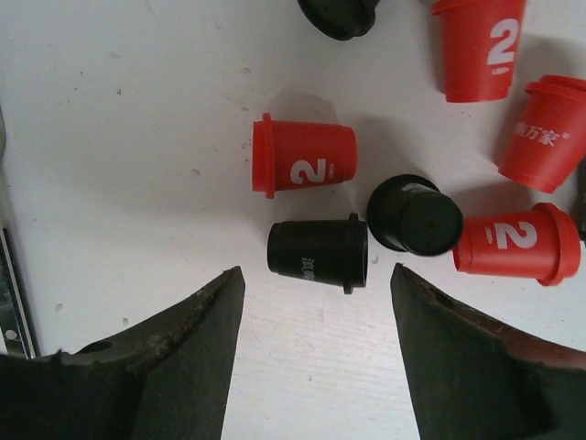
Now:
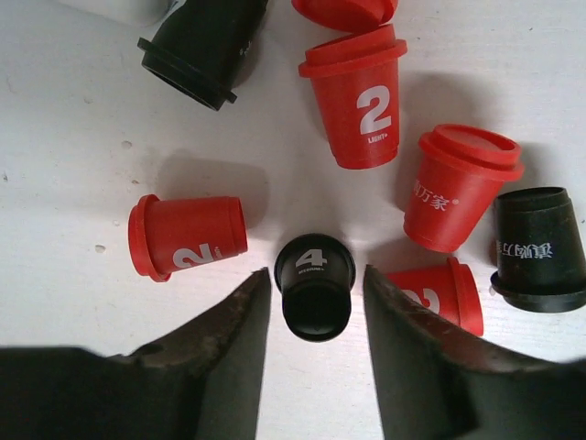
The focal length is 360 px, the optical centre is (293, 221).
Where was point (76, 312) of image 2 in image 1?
[150, 241]
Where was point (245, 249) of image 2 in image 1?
[351, 177]
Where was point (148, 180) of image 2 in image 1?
[258, 108]
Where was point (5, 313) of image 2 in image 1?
[75, 236]
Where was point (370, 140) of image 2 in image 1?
[493, 72]
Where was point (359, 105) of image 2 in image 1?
[492, 35]
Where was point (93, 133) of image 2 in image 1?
[216, 57]
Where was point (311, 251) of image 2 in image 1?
[413, 184]
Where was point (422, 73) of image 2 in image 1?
[528, 34]
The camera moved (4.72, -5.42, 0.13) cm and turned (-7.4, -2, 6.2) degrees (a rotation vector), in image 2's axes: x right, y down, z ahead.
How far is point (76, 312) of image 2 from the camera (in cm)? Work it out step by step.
In image 1: (150, 241)
Lens distortion: small
Corrected for the turn = (150, 241) rotated by (7.4, 2, -6.2) degrees = (165, 209)
Parallax in y = 209 - 312 = -103 px
Pixels from centre = 209 - 221 = -12 px
Depth = (focal length * move down - pixels from centre * move ahead) / parallax = (360 * (-5.42) - (-12) * 0.13) / (-103) = (-1951.2 - (-1.56)) / (-103) = -1949.64 / (-103) = 18.9 cm
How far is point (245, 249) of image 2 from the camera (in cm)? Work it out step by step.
In image 1: (351, 177)
Lens distortion: small
Corrected for the turn = (351, 177) rotated by (7.4, 2, -6.2) degrees = (358, 121)
Parallax in y = 121 - 249 = -128 px
Pixels from centre = 121 - 221 = -100 px
Depth = (focal length * move down - pixels from centre * move ahead) / parallax = (360 * (-5.42) - (-100) * 0.13) / (-128) = (-1951.2 - (-13)) / (-128) = -1938.2 / (-128) = 15.1 cm
